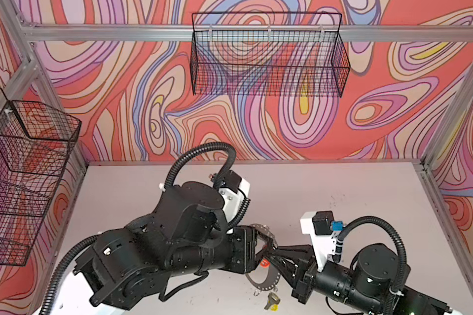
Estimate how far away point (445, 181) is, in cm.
120.6
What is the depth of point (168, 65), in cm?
101.9
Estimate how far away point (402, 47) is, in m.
0.990
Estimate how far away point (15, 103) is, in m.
0.835
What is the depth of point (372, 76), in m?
1.050
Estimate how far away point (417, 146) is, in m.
1.261
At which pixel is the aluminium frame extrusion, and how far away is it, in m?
(32, 26), 0.894 m
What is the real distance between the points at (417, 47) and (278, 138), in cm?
47.8
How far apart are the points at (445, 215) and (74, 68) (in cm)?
120.4
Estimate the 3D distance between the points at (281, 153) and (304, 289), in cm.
76.2
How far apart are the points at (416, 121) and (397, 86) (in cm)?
17.2
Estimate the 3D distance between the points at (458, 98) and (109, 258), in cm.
111.5
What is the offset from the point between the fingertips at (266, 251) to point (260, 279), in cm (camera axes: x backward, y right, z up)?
-2.5, -1.0, -5.7
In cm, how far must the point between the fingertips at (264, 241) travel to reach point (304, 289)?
9.9
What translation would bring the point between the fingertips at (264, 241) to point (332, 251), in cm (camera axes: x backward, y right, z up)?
2.5, 10.8, -1.3
